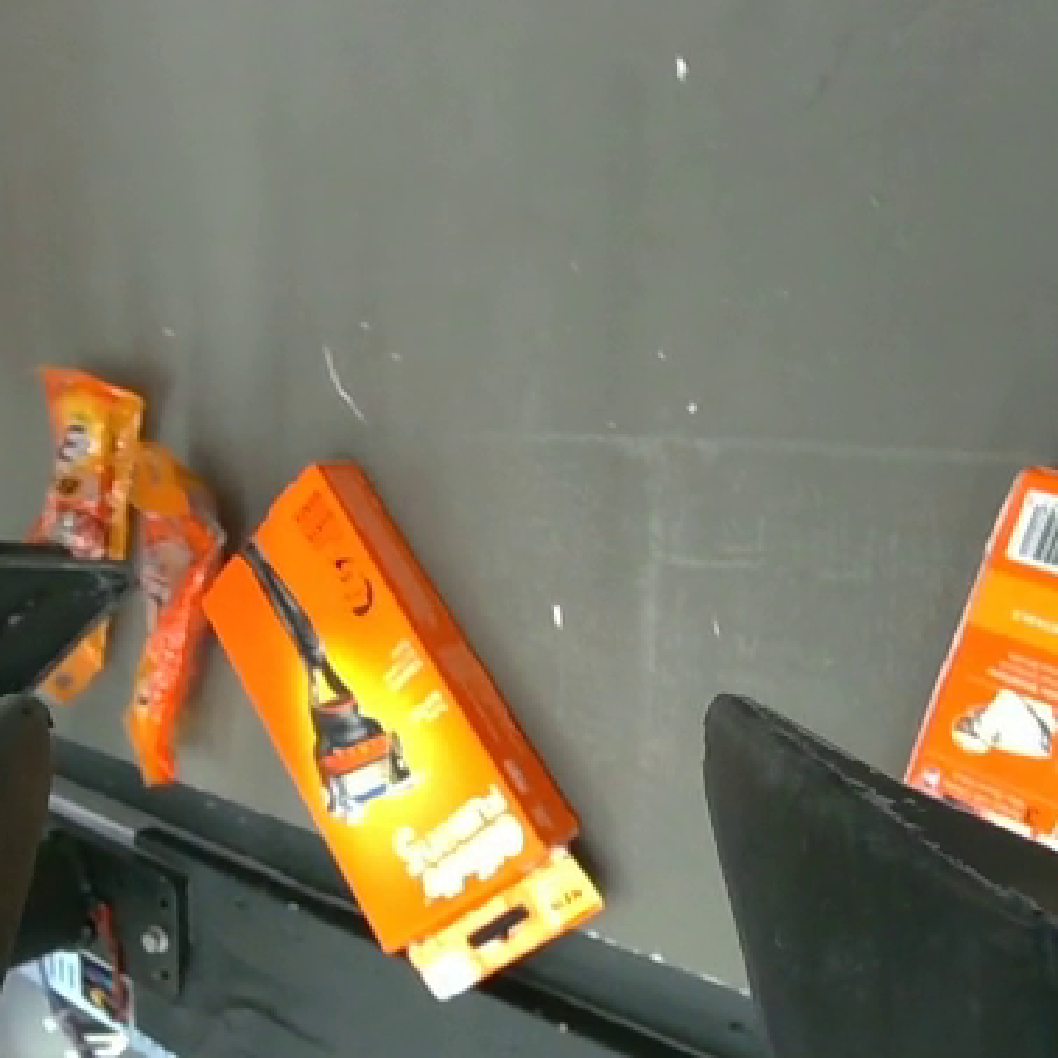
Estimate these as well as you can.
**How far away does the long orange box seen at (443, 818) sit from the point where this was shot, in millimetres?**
417

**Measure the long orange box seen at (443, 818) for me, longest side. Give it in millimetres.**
201

